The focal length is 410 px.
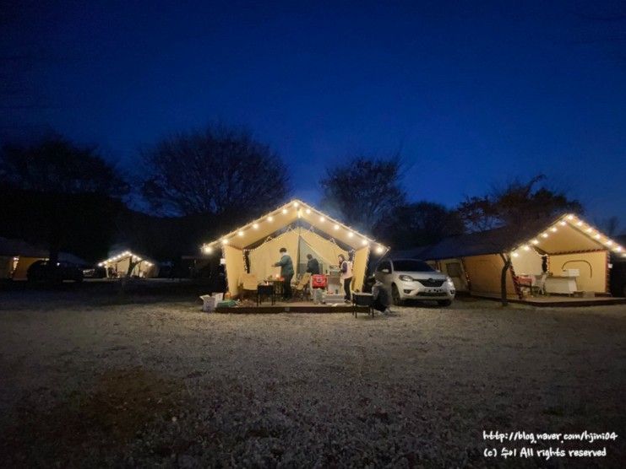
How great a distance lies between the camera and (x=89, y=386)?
4.52m

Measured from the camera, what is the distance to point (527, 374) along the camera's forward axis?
501 cm

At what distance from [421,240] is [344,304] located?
30.9 m

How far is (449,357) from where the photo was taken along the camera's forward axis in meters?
6.02

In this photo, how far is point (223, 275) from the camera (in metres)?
17.7

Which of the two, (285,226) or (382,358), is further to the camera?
(285,226)

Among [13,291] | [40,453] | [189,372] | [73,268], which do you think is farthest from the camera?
[73,268]

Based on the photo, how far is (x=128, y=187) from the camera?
2709cm

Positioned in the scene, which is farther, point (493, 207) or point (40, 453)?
point (493, 207)

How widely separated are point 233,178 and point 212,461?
21.3 m

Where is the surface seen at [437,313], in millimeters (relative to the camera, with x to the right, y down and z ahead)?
(3544, 2255, 11711)

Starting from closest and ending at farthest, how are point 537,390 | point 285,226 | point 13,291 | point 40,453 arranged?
1. point 40,453
2. point 537,390
3. point 285,226
4. point 13,291

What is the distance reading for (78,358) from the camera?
5.88 m

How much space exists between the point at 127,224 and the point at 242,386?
28766 millimetres

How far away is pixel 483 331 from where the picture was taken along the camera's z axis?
8.32 m

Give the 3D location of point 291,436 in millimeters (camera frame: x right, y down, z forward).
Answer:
(-169, 1621, 3287)

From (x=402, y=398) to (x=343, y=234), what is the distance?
438 inches

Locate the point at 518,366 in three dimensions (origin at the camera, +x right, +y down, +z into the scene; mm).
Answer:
(2713, 1747, 5422)

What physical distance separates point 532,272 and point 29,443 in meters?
19.2

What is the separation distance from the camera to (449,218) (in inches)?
1617

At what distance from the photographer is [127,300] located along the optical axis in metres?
15.8

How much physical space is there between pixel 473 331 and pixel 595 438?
522 cm

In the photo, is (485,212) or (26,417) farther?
(485,212)
